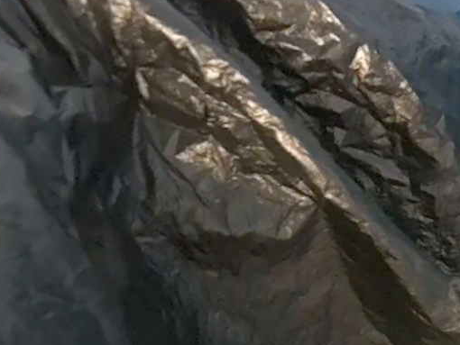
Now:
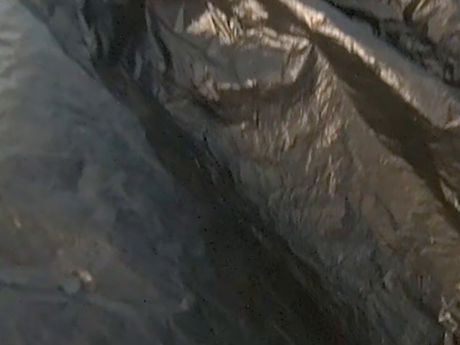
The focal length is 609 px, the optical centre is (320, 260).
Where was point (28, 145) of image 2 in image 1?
out of view
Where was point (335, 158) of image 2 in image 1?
[313, 322]
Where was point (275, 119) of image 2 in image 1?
[258, 271]
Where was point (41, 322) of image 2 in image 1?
out of view
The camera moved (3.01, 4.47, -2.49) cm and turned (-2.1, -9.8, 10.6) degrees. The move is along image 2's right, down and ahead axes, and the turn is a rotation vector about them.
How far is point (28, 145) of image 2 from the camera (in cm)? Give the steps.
In image 1: out of view, so can't triangulate
Depth: about 14.8 cm
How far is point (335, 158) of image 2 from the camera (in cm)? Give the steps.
In image 1: (313, 322)
Lens distortion: small, but non-square pixels can throw off triangulation
Depth: about 22.6 cm
